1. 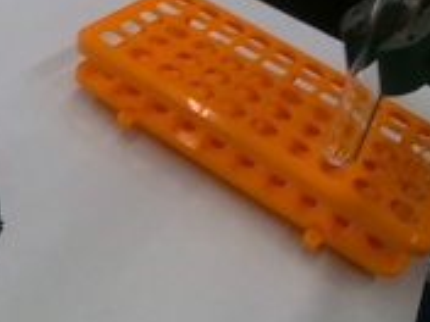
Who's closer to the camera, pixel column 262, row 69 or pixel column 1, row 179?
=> pixel column 1, row 179
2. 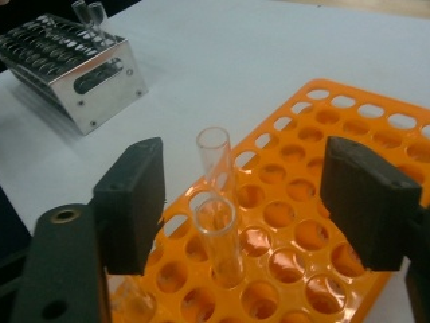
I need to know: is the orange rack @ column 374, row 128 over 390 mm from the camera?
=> no
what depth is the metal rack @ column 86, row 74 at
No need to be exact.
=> 327 mm
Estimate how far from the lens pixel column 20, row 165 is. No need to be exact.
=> 343 mm
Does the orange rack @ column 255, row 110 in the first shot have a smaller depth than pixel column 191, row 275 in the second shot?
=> no
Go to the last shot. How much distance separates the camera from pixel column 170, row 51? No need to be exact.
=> 459 mm
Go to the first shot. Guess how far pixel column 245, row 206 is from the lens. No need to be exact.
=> 335 mm
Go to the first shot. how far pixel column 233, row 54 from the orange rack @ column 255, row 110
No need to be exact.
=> 60 mm
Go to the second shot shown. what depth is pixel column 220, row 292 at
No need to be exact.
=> 154 mm
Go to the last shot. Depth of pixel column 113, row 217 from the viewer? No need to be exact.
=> 73 mm
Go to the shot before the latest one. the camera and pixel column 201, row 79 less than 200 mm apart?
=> no
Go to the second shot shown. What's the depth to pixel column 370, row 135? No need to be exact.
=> 199 mm
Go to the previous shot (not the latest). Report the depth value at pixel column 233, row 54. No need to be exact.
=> 363 mm
